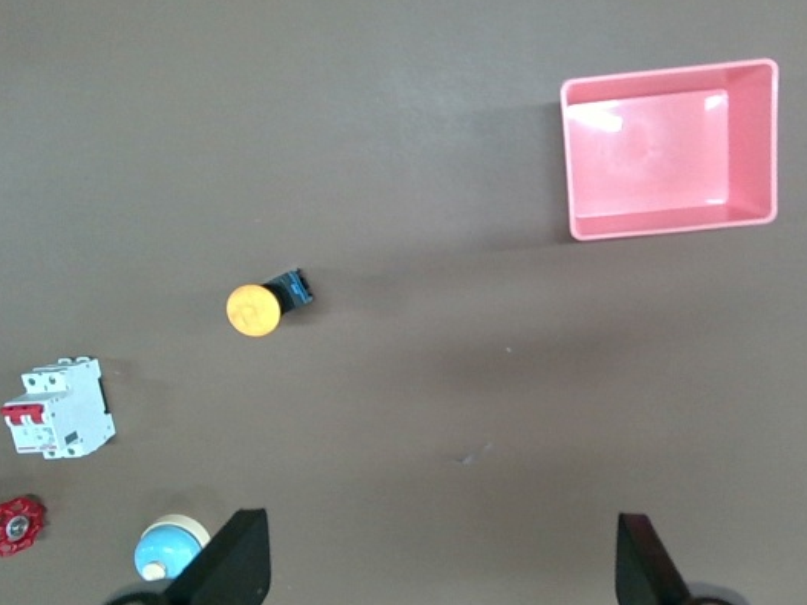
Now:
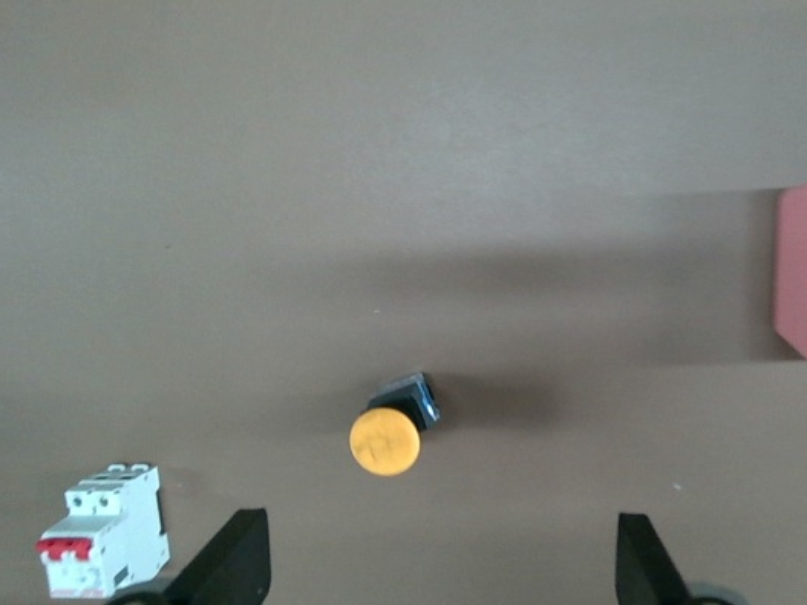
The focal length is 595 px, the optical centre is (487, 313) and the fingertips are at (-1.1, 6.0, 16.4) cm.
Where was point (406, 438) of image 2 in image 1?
[269, 307]
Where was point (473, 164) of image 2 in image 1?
[321, 96]
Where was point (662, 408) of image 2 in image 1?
[488, 285]
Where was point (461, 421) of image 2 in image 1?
[331, 306]
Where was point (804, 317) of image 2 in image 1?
[565, 197]
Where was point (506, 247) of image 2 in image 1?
[353, 162]
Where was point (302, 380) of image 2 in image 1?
[204, 280]
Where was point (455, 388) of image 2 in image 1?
[323, 279]
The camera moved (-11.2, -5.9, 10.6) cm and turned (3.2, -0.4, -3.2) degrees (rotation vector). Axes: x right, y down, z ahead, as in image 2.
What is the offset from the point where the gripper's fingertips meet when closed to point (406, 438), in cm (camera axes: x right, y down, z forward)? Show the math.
Same point in image 1: (269, 307)
Lens distortion: small
Corrected for the turn = (269, 307) rotated by (-3.2, 0.4, 3.2) degrees = (273, 328)
Shift in x = 273 - 406 = -133 px
Pixels from centre = 273 - 487 = -214 px
Depth = (focal length * move right - pixels from centre * move ahead) / shift = (595 * (-11.2) - (-214) * 10.6) / (-133) = (-6664 - (-2268.4)) / (-133) = -4395.6 / (-133) = 33.0 cm
Right of the camera = (x - centre x) * depth / focal length = (406 - 487) * 33.0 / 595 = -4.5 cm
Down from the camera = (y - centre y) * depth / focal length = (438 - 313) * 33.0 / 595 = 6.9 cm
Offset = (right, down, depth) - fingertips = (-4.5, 6.9, 33.0) - (-1.1, 6.0, 16.4) = (-3.4, 0.9, 16.6) cm
Between the fingers? no
